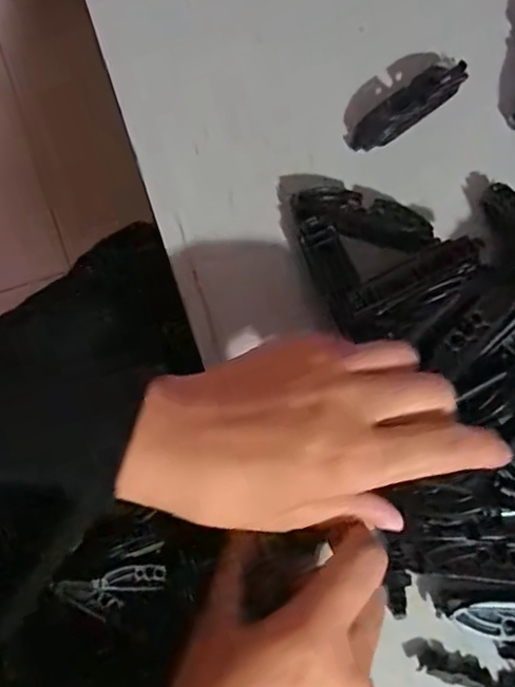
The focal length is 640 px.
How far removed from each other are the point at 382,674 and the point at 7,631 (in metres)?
0.295

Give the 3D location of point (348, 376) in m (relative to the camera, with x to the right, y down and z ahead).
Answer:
(0.035, 0.013, 0.247)

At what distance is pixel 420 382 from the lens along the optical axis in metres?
0.253

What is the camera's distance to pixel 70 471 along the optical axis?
1.643 feet

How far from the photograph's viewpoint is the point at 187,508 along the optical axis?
0.242m

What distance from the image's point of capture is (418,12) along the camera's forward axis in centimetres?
62.3

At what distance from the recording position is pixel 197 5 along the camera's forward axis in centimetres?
63.7

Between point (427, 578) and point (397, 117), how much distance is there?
0.245 meters

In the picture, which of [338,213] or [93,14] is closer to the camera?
[338,213]

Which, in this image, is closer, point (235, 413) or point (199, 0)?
point (235, 413)

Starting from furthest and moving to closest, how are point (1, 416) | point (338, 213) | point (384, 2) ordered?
point (384, 2) > point (1, 416) > point (338, 213)

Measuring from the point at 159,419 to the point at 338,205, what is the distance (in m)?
0.164

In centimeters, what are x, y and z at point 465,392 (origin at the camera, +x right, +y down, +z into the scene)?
(9.8, 2.3, 30.1)

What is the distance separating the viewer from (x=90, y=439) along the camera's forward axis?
0.506 meters

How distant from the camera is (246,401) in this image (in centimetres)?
24.6

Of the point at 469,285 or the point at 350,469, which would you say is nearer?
the point at 350,469

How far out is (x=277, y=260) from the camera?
351 mm

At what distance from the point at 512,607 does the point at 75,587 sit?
0.323 meters

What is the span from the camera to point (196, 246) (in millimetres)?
346

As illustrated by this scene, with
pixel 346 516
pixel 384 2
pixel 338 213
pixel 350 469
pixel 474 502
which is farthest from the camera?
pixel 384 2

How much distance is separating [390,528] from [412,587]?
54 millimetres

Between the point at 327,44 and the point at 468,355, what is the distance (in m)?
0.473

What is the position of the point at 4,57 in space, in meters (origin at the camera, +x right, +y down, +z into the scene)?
(-0.439, -0.496, 1.110)
